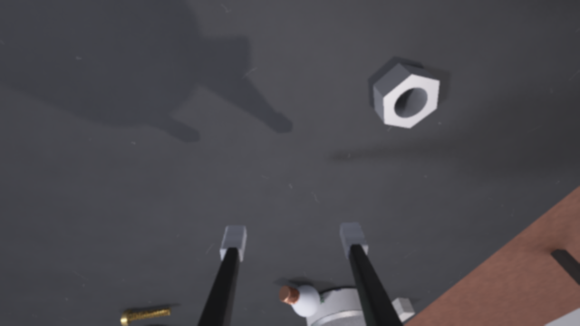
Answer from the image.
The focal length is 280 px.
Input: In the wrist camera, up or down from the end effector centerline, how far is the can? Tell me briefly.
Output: Moving 20.9 centimeters down aligns it.
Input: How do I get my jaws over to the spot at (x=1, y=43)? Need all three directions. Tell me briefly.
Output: Roughly 13.6 centimeters left, 8.5 centimeters up and 3.6 centimeters forward.
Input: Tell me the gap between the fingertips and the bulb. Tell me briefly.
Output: About 20.6 centimeters straight-line.
